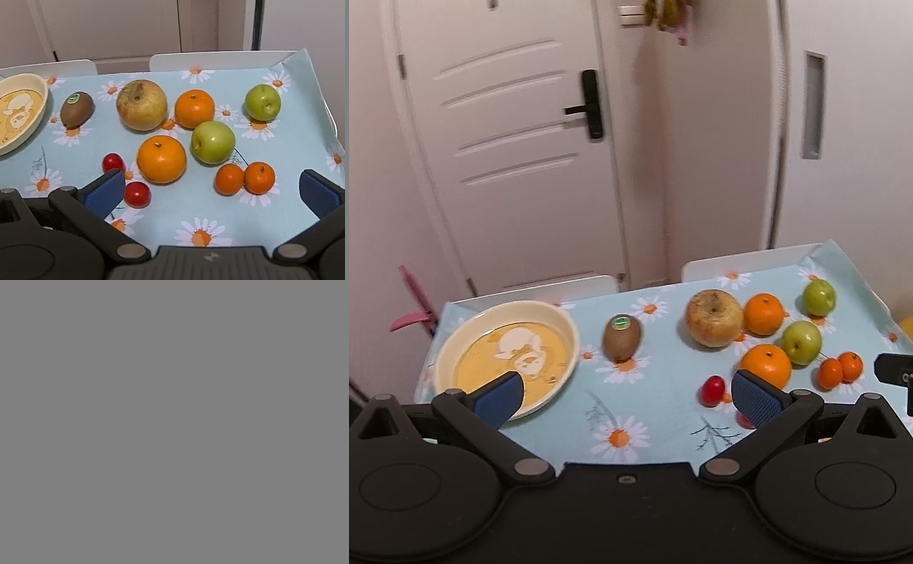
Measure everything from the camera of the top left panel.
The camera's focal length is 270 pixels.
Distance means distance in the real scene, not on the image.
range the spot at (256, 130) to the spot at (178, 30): 1103 mm.
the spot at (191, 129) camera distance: 397 mm.
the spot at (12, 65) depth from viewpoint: 1180 mm.
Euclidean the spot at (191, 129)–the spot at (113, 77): 195 mm.
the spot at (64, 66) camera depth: 491 mm.
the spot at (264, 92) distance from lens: 361 mm.
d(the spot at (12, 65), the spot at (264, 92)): 1283 mm.
